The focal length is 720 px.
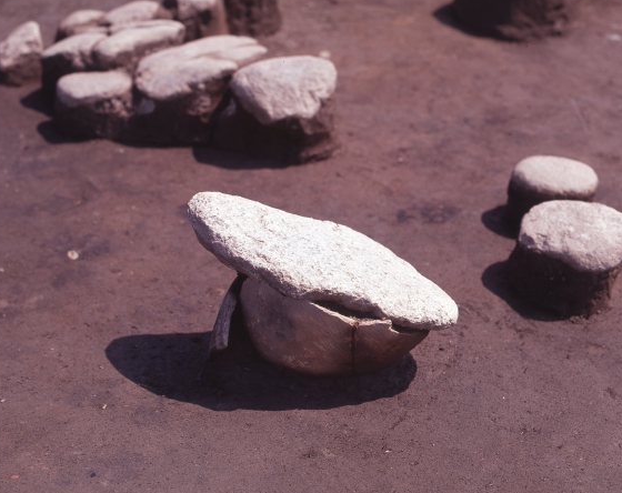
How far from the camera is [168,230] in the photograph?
17.4 ft

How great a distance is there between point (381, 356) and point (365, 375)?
0.28 m

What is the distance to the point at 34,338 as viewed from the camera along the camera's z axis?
4.21 meters

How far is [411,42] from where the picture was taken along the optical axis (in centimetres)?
827

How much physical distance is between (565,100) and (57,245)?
5.13 m

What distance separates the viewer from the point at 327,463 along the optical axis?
3.44m

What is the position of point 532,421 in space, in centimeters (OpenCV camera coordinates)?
(117, 93, 378)

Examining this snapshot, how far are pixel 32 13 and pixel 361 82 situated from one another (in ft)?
13.6

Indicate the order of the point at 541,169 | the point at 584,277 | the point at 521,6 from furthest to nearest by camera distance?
the point at 521,6, the point at 541,169, the point at 584,277

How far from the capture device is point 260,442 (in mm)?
3527

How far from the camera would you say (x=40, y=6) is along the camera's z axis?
28.7 ft

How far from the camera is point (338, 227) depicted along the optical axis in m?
3.92

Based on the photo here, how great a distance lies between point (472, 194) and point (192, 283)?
2473 millimetres

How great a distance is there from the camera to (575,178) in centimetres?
516

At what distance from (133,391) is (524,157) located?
4.14 metres

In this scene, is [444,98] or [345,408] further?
[444,98]

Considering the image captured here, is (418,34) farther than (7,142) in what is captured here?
Yes

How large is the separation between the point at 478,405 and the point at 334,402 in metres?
0.78

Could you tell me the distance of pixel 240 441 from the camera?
3530 mm

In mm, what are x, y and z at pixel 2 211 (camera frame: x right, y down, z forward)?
(-2341, -266, 5469)

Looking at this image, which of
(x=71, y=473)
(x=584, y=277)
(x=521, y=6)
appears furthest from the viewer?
(x=521, y=6)

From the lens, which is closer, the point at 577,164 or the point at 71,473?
the point at 71,473

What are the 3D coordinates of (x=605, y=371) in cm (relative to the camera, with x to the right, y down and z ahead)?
(171, 72, 414)
